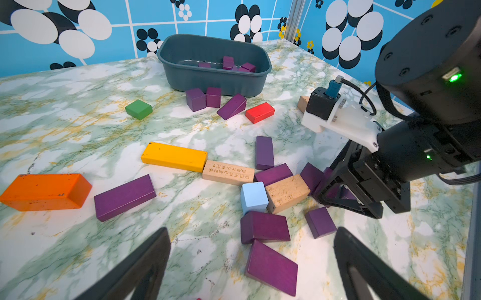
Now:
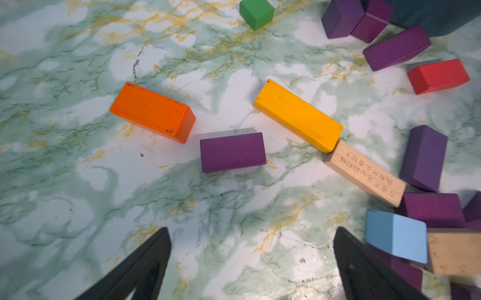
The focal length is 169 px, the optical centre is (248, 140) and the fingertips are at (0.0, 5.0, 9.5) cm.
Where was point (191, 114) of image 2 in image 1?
[85, 181]
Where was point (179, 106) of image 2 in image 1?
[71, 176]
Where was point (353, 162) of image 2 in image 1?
[218, 168]
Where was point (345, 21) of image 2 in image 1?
[196, 101]
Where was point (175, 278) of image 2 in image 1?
out of view
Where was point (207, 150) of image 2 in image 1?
[101, 201]
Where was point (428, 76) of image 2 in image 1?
[252, 113]
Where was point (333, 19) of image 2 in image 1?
[190, 102]
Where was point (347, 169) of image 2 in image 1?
[214, 174]
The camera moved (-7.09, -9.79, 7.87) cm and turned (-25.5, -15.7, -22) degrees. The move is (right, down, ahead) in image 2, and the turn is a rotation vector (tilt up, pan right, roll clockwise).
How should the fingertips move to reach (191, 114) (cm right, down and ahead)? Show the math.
Match in image 1: (85, 181)
Lens distortion: small, but non-square pixels can throw off triangulation
Depth ≈ 15.8 cm
Right of the camera = (x - centre x) * depth / focal length = (191 - 248) * 15.8 / 169 = -5.3 cm
Down from the camera = (y - centre y) * depth / focal length = (114 - 140) * 15.8 / 169 = -2.4 cm
Offset = (right, down, depth) - fingertips = (-5.3, -2.4, 15.8) - (0.0, 5.0, 9.5) = (-5.3, -7.4, 6.3) cm
Between the fingers? no
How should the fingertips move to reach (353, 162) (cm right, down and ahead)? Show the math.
Match in image 1: (218, 168)
Lens distortion: small
Corrected for the turn = (218, 168) rotated by (25.5, 15.7, 22) degrees = (270, 88)
Shift in x = 270 - 353 = -83 px
Pixels from centre = 270 - 248 = 22 px
Depth = (focal length * move right - pixels from centre * move ahead) / shift = (169 * (-7.09) - 22 * 7.87) / (-83) = (-1198.21 - 173.14) / (-83) = -1371.35 / (-83) = 16.5 cm
Right of the camera ≈ 10.2 cm
Down from the camera ≈ 2.0 cm
Offset = (right, down, depth) - fingertips = (10.2, 2.0, 16.5) - (0.0, 5.0, 9.5) = (10.2, -3.0, 7.0) cm
Between the fingers? no
